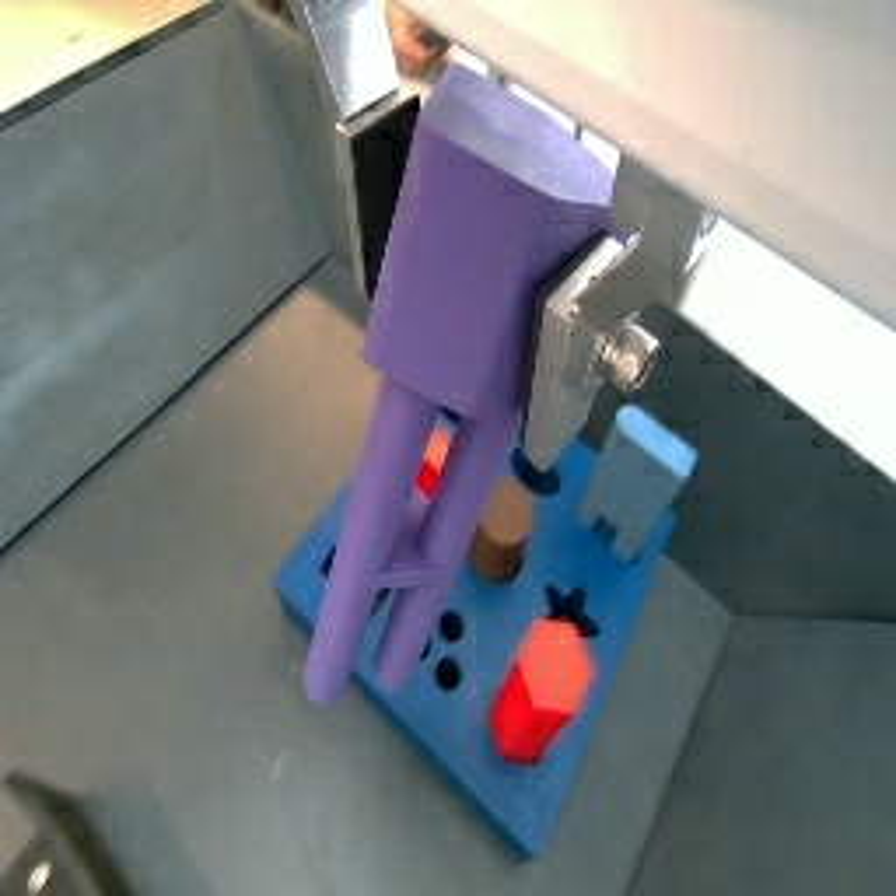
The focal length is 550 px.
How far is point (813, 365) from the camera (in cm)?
38.9
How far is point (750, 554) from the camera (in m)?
0.437
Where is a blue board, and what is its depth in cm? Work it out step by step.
Position in the image: (442, 712)
Endpoints: (431, 757), (669, 531)
Apparent size = √((669 − 431)² + (757 − 531)²) = 328 px
Actual size ≈ 23.2 cm
Distance = focal length × actual size / apparent size = 550 × 23.2 / 328 = 38.9 cm
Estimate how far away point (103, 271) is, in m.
0.482
